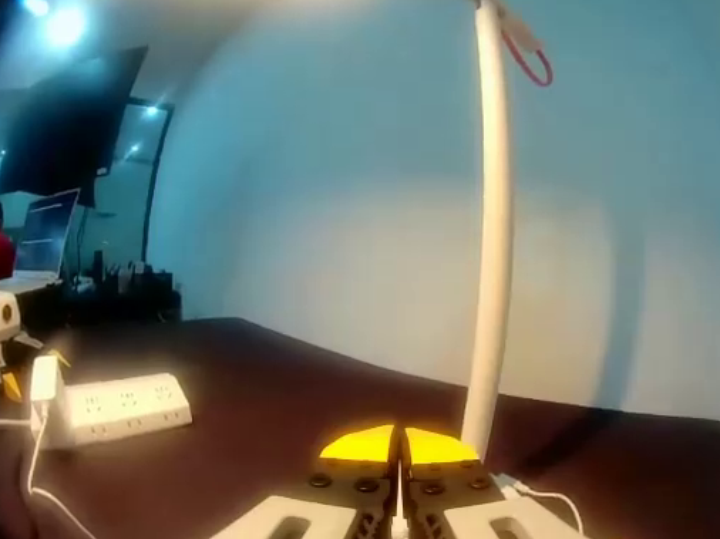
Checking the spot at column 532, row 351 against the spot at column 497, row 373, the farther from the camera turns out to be the spot at column 532, row 351.
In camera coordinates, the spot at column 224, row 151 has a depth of 101 centimeters.
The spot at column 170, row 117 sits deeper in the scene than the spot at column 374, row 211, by 139 centimeters.
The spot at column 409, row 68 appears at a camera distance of 50 centimeters.
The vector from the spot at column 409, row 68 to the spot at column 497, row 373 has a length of 58 centimeters.
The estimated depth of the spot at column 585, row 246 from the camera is 31 centimeters.
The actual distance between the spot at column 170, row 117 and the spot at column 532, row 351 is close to 282 centimeters.
